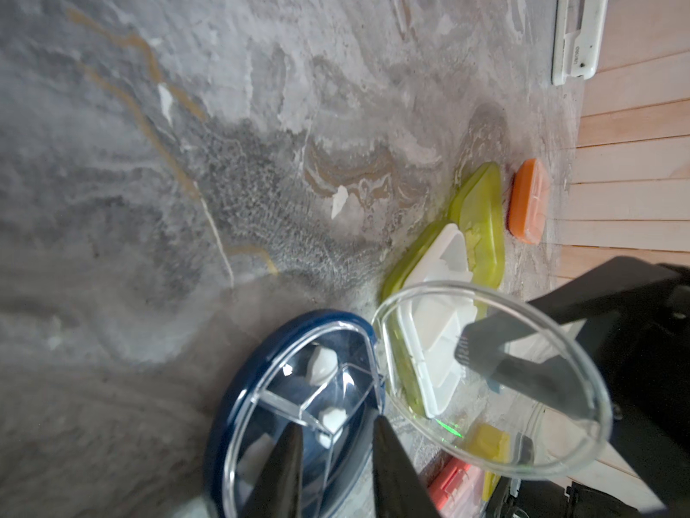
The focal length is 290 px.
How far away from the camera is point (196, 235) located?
76 mm

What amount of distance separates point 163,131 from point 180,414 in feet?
0.223

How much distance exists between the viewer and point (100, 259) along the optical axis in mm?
62

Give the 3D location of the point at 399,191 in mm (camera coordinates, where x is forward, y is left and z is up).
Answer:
(142, -26, 30)

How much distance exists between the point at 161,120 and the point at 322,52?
0.059 meters

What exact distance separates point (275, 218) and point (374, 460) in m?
0.076

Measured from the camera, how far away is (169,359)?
0.073m

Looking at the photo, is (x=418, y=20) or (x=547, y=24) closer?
(x=418, y=20)

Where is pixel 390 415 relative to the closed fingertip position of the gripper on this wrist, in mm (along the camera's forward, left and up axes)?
(67, -28, -29)

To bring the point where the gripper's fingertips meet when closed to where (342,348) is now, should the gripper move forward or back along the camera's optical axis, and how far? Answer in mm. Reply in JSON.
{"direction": "forward", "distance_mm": 18}

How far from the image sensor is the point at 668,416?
0.366 ft

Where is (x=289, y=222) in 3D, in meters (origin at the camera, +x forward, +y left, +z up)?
(0.097, 0.019, 0.011)

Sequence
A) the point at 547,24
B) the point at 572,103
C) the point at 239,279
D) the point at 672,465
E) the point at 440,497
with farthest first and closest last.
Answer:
the point at 572,103, the point at 547,24, the point at 440,497, the point at 672,465, the point at 239,279

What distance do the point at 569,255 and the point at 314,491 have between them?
2.390ft

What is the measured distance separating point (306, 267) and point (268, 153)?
0.124 ft

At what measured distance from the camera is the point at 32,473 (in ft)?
0.186

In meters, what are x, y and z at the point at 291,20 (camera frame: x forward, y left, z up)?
(0.090, 0.016, 0.068)

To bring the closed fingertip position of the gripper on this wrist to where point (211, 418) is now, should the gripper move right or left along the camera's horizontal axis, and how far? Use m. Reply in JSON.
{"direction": "left", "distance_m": 0.037}

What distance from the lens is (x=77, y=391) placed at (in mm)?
61

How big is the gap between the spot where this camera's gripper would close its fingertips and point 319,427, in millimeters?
14

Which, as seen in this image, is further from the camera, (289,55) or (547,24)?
(547,24)

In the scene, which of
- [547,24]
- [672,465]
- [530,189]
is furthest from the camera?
[547,24]

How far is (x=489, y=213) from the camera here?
22.1 centimetres

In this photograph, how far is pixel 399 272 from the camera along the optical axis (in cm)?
14.2

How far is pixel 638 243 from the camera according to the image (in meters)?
0.567

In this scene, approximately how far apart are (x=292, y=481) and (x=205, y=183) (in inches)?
2.91

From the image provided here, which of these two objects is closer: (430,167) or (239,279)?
(239,279)
